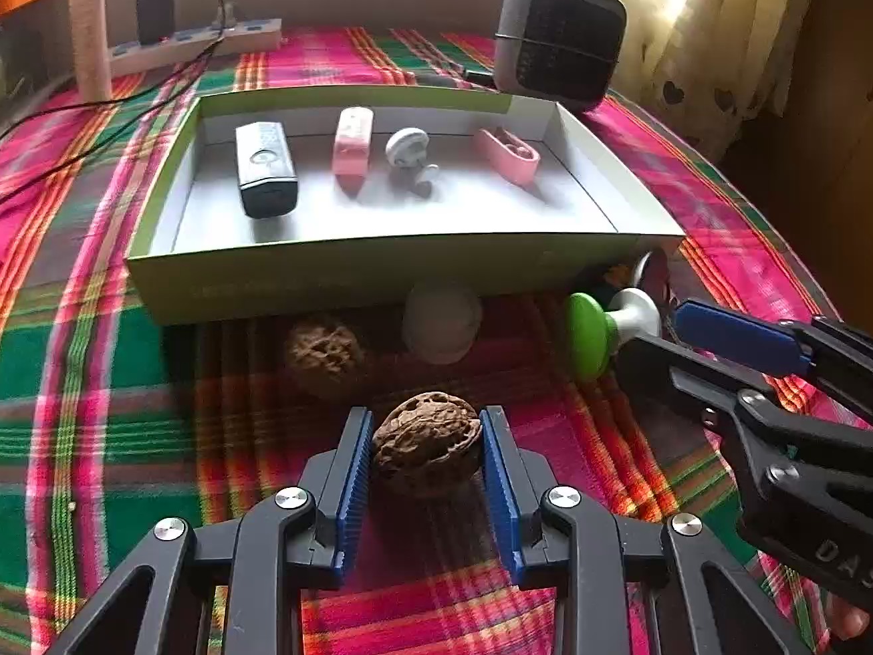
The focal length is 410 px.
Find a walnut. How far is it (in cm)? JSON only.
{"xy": [427, 446], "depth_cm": 10.2}
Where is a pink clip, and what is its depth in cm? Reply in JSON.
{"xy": [513, 156], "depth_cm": 22.3}
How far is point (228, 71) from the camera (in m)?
0.30
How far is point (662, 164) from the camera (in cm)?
31.8
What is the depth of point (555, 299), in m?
0.18
